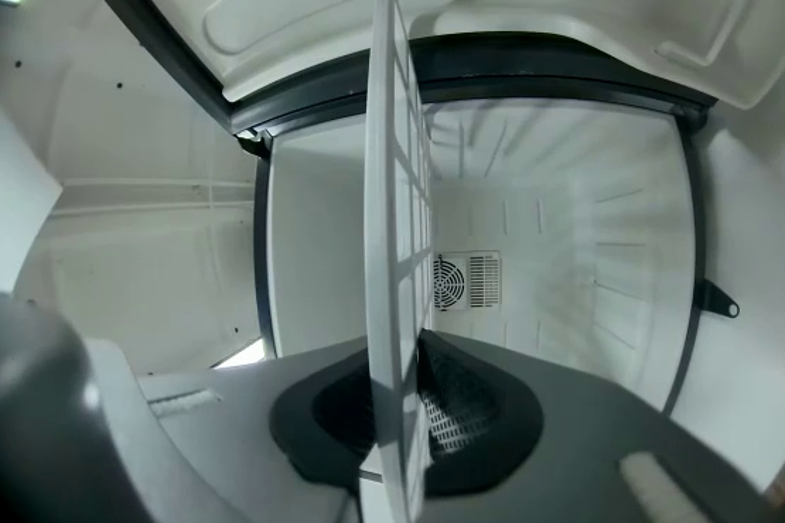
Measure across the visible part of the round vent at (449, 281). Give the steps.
Physical size ≈ 7.6 cm
Edge pixels: (449, 262), (449, 306)
Size in pixels = 306 - 262 = 44 px
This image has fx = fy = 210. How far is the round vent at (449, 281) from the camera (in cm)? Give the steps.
Distance = focal length * physical size / size in pixels = 210 * 7.6 / 44 = 36.3 cm
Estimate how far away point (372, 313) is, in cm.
6.7
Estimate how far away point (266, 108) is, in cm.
13.2
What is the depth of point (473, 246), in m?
0.34
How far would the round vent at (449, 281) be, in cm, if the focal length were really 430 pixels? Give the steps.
Distance = focal length * physical size / size in pixels = 430 * 7.6 / 44 = 74.3 cm
